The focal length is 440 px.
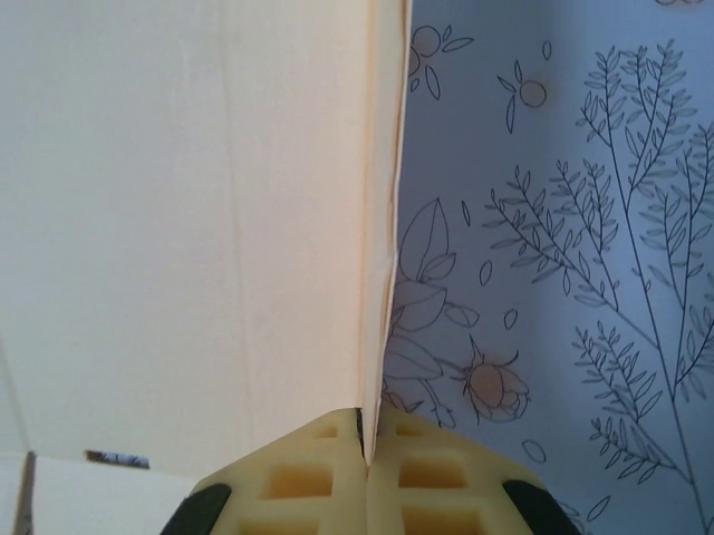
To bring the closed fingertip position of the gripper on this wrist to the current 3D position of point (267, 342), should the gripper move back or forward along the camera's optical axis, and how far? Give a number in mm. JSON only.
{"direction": "forward", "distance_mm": 29}

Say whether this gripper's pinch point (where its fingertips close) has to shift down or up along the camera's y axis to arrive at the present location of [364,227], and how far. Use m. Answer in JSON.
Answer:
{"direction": "up", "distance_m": 0.046}

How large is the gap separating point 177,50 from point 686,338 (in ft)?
0.561

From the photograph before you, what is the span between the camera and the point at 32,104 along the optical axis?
0.129m

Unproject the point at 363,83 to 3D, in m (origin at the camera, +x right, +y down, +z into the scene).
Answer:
(0.001, -0.051, 0.120)

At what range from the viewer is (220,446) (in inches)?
4.86

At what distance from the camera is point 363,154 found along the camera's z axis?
0.120 metres

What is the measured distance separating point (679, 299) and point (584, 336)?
1.21 inches

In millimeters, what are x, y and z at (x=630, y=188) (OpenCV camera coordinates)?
(82, -24, 131)

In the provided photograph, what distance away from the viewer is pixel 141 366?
0.407ft

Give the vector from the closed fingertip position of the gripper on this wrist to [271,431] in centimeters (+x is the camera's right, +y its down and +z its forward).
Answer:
(-2.6, 1.1, 2.9)

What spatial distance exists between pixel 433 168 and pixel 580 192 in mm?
45

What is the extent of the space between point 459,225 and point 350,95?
4.9cm

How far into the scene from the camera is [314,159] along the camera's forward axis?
121 millimetres

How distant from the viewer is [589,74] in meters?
0.133

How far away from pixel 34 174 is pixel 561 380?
169 mm

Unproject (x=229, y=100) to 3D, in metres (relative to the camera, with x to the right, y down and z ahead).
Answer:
(-0.037, -0.047, 0.122)

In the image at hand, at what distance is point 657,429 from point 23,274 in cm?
19.4

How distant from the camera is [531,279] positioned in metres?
0.131

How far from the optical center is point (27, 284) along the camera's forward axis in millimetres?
129

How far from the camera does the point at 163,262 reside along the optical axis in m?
0.124

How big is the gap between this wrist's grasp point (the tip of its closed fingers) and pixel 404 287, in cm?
5.1
